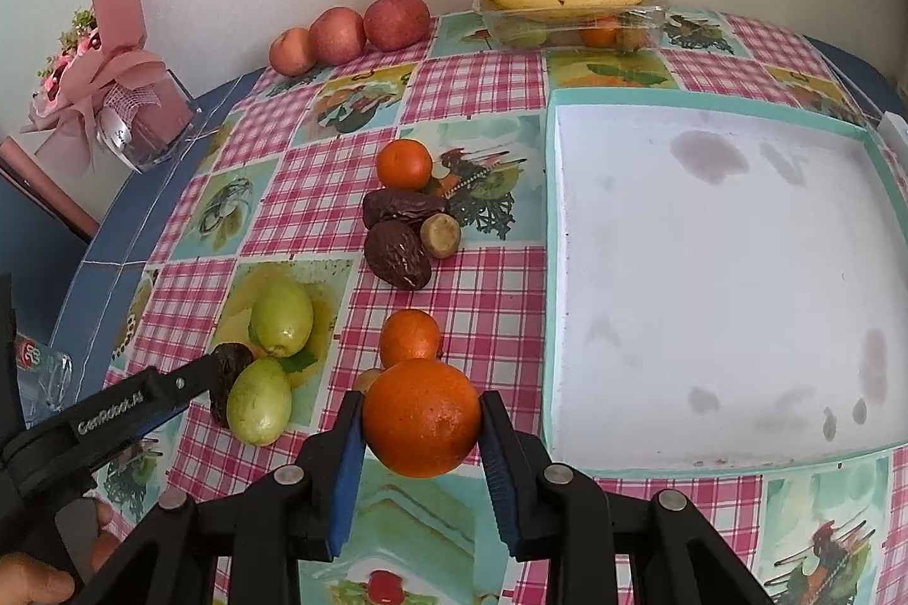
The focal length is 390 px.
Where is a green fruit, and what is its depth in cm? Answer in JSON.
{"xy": [284, 311], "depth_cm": 22.3}
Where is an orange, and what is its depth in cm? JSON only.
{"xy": [421, 408], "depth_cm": 10.2}
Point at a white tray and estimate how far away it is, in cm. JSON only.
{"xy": [735, 297], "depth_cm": 16.1}
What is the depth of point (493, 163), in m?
0.263
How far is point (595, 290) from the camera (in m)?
0.193
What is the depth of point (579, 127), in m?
0.241
